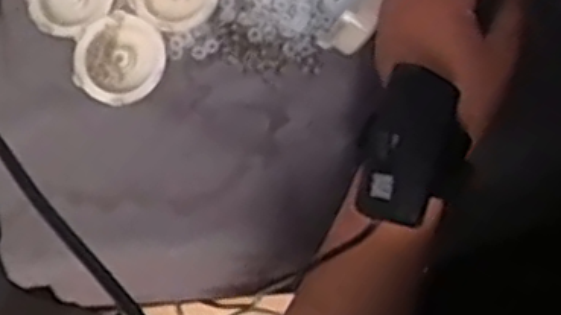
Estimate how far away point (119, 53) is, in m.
0.511
